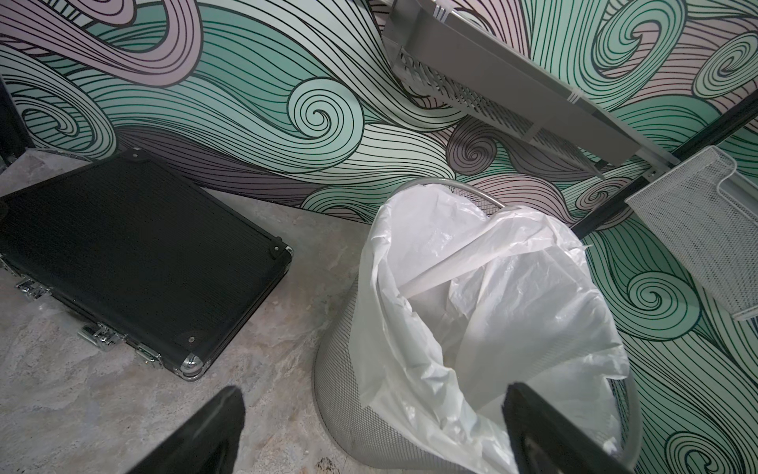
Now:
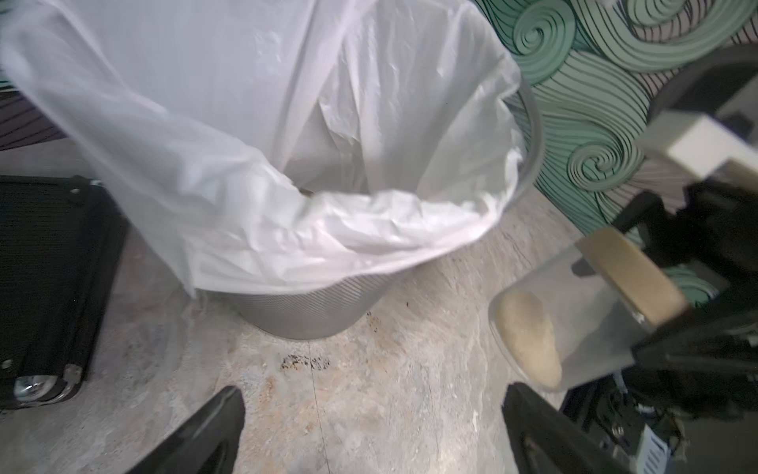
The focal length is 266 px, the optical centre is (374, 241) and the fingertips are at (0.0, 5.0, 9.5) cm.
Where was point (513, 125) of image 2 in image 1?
[613, 410]
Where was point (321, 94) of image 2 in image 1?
[457, 277]
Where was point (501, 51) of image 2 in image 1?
[615, 339]
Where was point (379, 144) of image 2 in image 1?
[483, 331]
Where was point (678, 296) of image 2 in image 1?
out of view
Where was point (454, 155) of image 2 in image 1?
[551, 394]
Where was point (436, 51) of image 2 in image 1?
[559, 303]
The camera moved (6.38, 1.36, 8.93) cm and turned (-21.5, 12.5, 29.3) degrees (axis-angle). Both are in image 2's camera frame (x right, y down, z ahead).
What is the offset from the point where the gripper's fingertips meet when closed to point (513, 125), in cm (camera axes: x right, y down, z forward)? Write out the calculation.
In image 1: (613, 410)
Lens distortion: small, but non-square pixels can throw off triangulation
Estimated depth ≈ 18.1 cm
Right of the camera ≈ 9.5 cm
Down from the camera ≈ -7.4 cm
From the fingertips = (right, down, depth) - fingertips = (9.5, -7.4, 18.1) - (0.0, 5.0, 9.5) = (9.5, -12.4, 8.6) cm
Is that point where the fingertips would close? no
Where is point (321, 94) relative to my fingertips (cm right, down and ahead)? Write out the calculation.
In image 1: (457, 277)
Lens distortion: small
With the camera's turn undone = (457, 277) rotated by (21.5, -12.5, -29.3) degrees = (382, 149)
Parallax in x = 382 - 321 = 61 px
Pixels from centre = 382 - 374 = 8 px
Depth = (focal length × move right - pixels from centre × move ahead) / parallax = (266 × 6.38 - 8 × 8.93) / 61 = (1697.08 - 71.44) / 61 = 1625.64 / 61 = 26.6 cm
Right of the camera ≈ -5.3 cm
Down from the camera ≈ -13.8 cm
From the fingertips = (right, down, depth) - fingertips = (-5.3, -13.8, 26.6) - (0.0, 5.0, 9.5) = (-5.3, -18.8, 17.1) cm
Is that point where the fingertips would close? no
